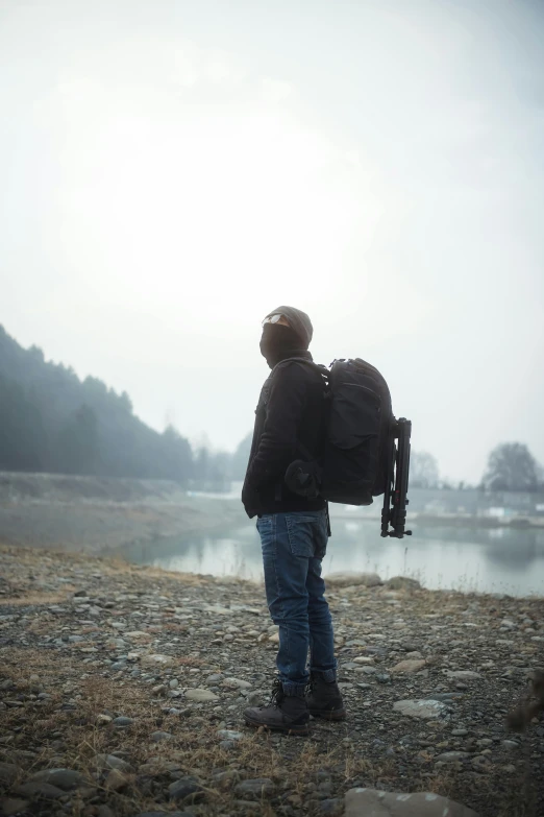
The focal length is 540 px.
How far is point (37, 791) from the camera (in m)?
2.217
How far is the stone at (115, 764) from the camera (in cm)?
249.2
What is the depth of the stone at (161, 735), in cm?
285.2
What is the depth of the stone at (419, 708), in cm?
342.8
